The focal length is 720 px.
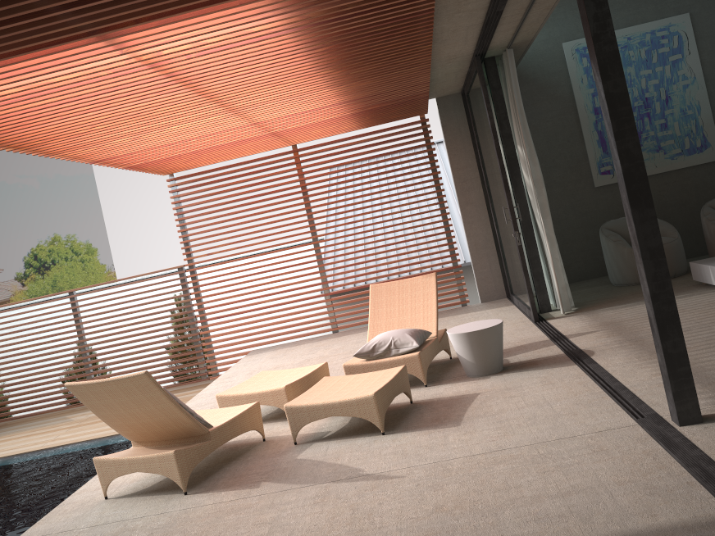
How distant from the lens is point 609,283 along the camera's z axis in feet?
30.8

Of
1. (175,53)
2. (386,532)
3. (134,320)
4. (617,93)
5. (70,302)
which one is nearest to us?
(386,532)

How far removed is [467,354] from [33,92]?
3.81m

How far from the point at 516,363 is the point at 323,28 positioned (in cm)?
319

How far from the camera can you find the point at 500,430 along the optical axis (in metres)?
4.52

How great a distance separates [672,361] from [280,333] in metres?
7.34

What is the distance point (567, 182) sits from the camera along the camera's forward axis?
10.1 m

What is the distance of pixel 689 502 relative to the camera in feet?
10.0

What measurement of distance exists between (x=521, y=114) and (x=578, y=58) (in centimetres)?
276

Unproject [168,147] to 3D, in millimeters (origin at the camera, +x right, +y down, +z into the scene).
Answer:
(-2160, -1382, 8186)

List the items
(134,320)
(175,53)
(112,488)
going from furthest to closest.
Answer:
(134,320) → (112,488) → (175,53)

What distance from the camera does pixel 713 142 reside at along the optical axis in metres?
9.82

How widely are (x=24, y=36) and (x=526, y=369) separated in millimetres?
4310

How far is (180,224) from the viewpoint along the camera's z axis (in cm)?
1064

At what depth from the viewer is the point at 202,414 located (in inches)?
219

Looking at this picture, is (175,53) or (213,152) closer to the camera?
(175,53)

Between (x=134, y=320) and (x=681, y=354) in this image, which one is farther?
(x=134, y=320)

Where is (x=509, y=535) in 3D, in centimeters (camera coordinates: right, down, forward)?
(64, 112, 312)

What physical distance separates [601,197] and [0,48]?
8133 millimetres

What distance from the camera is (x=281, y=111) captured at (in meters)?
7.50

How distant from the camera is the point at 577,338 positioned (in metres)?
6.55

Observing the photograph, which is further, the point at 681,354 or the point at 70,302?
the point at 70,302

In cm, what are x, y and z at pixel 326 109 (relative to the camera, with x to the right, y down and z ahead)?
(-34, -177, 800)
